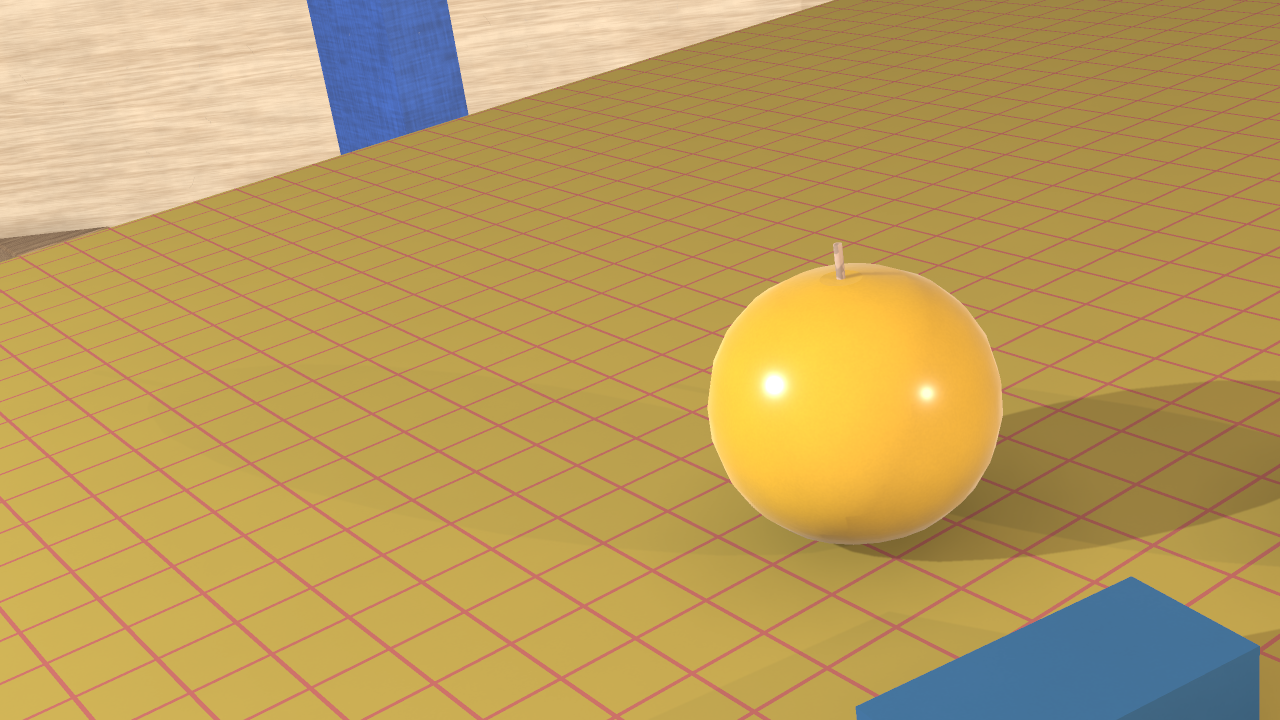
extra depth of point <913, 41> over point <632, 635>: 57.6 centimeters.
point <797, 124> distance to camera: 89.2 centimeters.
camera-to-point <371, 636> distance: 47.0 centimeters.
camera range to point <899, 280>: 45.8 centimeters.
point <719, 492> distance to camera: 51.9 centimeters.
point <282, 624> z distance from camera: 48.3 centimeters.
point <719, 492> ↔ point <632, 635> distance: 8.1 centimeters.
